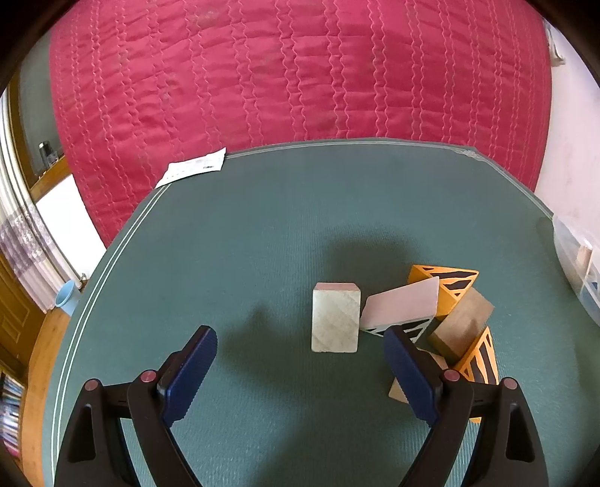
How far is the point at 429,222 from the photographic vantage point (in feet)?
0.74

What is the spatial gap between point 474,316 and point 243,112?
53.8 centimetres

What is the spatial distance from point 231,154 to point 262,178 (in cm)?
18.6

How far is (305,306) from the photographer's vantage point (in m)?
0.17

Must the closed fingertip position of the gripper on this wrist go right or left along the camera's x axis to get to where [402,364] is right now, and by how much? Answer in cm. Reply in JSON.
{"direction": "right", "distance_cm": 4.4}

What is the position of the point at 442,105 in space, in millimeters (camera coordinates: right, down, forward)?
(363, -408, 408)

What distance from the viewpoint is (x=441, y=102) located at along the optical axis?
1.322 feet

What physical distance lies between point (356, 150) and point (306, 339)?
373 mm

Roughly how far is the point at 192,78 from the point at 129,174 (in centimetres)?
31.0

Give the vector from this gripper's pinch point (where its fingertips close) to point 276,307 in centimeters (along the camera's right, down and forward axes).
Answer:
(-1.9, -0.2, 4.2)

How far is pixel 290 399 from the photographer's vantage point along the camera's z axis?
123mm

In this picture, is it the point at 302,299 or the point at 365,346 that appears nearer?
the point at 365,346

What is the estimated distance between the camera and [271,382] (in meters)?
0.13

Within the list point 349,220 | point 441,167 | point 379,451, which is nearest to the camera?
point 379,451

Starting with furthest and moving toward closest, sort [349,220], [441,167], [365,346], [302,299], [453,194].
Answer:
[441,167]
[453,194]
[349,220]
[302,299]
[365,346]

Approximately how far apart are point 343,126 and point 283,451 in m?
0.57

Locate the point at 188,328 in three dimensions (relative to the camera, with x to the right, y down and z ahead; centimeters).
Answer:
(-9.0, 5.2, 16.4)

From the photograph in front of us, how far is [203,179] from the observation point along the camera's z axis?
365 millimetres

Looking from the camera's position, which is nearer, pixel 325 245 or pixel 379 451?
pixel 379 451

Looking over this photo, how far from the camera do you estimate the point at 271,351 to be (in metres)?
0.15

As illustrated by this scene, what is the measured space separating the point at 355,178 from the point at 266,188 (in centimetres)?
12.7

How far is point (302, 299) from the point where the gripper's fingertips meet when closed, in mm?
45

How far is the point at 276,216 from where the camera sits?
256mm

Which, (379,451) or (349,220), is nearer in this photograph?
(379,451)

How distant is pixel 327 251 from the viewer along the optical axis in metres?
0.21

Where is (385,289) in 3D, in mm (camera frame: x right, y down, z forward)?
(66, 21, 173)

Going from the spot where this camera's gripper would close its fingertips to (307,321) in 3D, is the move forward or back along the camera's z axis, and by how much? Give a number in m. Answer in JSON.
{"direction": "forward", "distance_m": 0.031}
